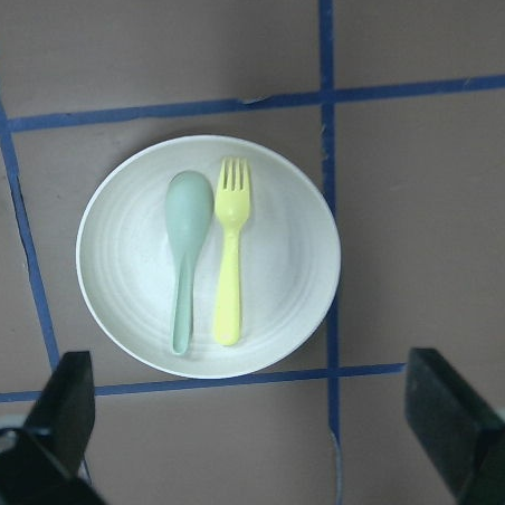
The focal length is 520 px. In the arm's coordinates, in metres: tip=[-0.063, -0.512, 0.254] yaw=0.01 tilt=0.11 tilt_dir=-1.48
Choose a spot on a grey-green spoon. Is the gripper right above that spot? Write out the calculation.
Grey-green spoon: pixel (187, 249)
Going straight down, the gripper lands at: (231, 187)
Offset right in the picture ≈ -0.034 m
Offset up in the picture ≈ -0.050 m
Picture right, in the arm's axes = (cos(yaw), sin(yaw)) = (cos(0.01), sin(0.01)) = (1.000, 0.010)
Picture up, in the arm's axes = (-sin(yaw), cos(yaw)) = (-0.010, 1.000)
Move = offset right × picture right + offset up × picture up = -0.034 × (1.000, 0.010) + (-0.050) × (-0.010, 1.000) = (-0.034, -0.050) m
Target = tip + move = (-0.063, -0.512) + (-0.034, -0.050) = (-0.097, -0.562) m
Length of the move = √((-0.034)² + (-0.050)²) = 0.060 m
Lined up (within 0.02 m)? 0.060 ≥ 0.02, so no
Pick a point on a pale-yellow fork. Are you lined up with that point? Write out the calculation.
Pale-yellow fork: pixel (231, 270)
Going straight down, the gripper lands at: (231, 187)
Offset right in the picture ≈ 0.000 m
Offset up in the picture ≈ -0.068 m
Picture right, in the arm's axes = (cos(yaw), sin(yaw)) = (cos(0.01), sin(0.01)) = (1.000, 0.010)
Picture up, in the arm's axes = (-sin(yaw), cos(yaw)) = (-0.010, 1.000)
Move = offset right × picture right + offset up × picture up = 0.000 × (1.000, 0.010) + (-0.068) × (-0.010, 1.000) = (0.001, -0.068) m
Target = tip + move = (-0.063, -0.512) + (0.001, -0.068) = (-0.062, -0.580) m
Length of the move = √(0.001² + (-0.068)²) = 0.068 m
Lined up (within 0.02 m)? 0.068 ≥ 0.02, so no
